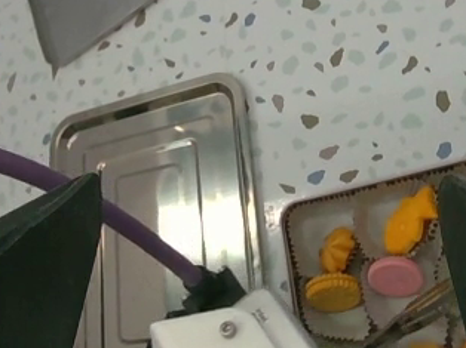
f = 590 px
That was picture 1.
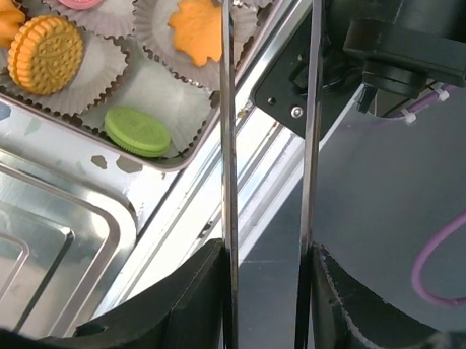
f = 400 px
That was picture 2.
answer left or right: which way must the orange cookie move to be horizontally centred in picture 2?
Right
